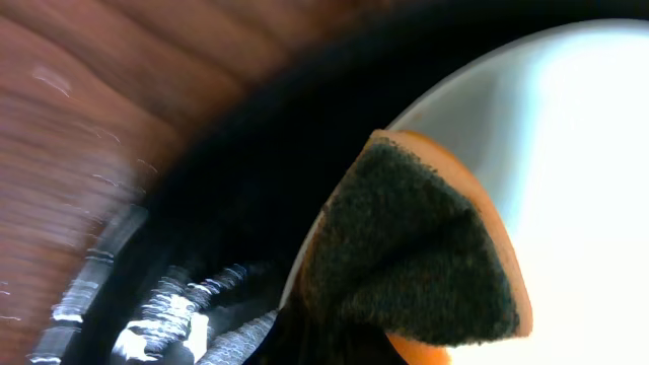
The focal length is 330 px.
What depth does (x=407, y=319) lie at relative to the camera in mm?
77

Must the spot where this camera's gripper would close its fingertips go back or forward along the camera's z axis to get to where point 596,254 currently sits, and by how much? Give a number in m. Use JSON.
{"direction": "forward", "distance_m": 0.032}

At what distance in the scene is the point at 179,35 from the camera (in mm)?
86

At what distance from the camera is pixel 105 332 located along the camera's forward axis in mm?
100

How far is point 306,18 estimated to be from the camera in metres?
0.091

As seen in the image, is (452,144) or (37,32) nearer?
(37,32)

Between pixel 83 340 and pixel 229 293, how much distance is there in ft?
0.149

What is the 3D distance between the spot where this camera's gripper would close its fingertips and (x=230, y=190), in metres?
0.042

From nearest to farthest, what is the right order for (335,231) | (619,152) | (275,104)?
1. (335,231)
2. (275,104)
3. (619,152)

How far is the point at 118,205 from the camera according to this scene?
9.3cm

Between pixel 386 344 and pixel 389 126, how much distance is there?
0.063 metres

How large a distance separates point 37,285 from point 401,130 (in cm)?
11.5

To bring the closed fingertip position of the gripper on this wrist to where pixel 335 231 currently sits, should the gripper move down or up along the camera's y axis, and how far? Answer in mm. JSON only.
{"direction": "up", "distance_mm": 23}

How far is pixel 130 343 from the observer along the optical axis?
101mm

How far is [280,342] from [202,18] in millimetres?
81

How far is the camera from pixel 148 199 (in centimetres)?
9.4

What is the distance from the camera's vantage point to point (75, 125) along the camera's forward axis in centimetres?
8.6

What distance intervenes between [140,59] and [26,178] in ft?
0.144

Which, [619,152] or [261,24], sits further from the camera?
[619,152]

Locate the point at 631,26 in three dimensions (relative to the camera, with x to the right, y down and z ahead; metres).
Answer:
(0.100, -0.051, 0.107)

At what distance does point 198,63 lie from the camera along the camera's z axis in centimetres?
8.8

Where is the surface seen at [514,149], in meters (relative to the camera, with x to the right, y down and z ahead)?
(0.063, -0.011, 0.110)

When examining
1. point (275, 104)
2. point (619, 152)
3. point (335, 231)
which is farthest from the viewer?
point (619, 152)

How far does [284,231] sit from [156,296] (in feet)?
0.143

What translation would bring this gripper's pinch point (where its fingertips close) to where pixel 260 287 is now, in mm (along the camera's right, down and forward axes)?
(-20, 0, 10)

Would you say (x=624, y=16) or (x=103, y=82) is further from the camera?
(x=624, y=16)

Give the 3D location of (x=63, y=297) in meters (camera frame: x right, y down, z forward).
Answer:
(-0.077, 0.034, 0.095)
